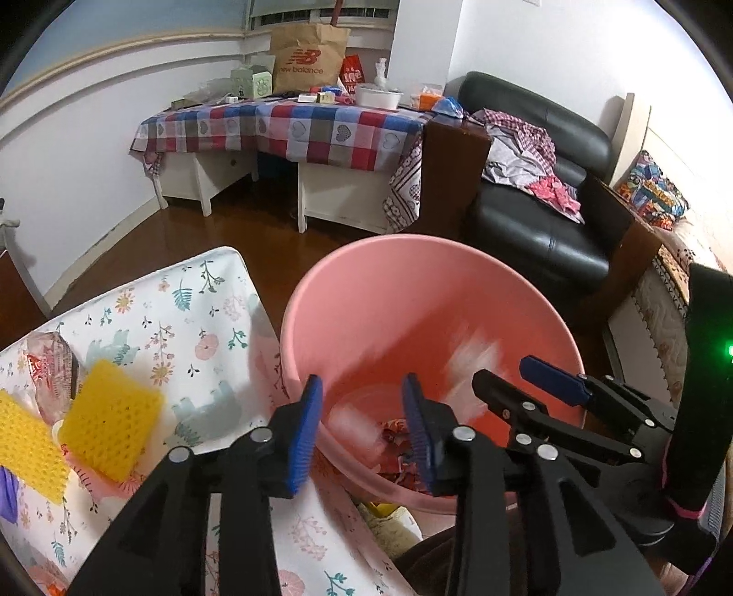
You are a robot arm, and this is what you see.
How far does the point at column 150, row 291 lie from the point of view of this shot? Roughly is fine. 0.20 meters.
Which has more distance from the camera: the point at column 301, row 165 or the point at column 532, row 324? The point at column 301, row 165.
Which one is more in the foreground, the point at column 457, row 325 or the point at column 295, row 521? The point at column 295, row 521.
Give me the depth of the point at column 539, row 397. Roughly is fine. 0.20 meters.
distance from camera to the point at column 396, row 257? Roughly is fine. 0.25 meters.
